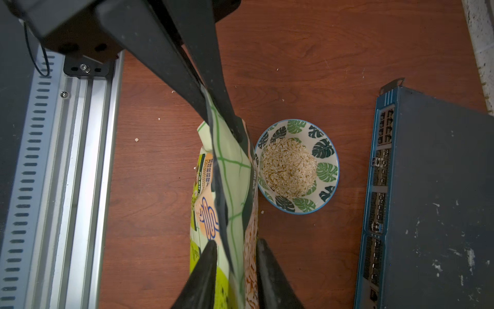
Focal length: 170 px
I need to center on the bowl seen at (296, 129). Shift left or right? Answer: Right, that's it.
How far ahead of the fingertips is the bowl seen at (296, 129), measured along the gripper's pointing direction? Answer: 0.188 m from the fingertips.
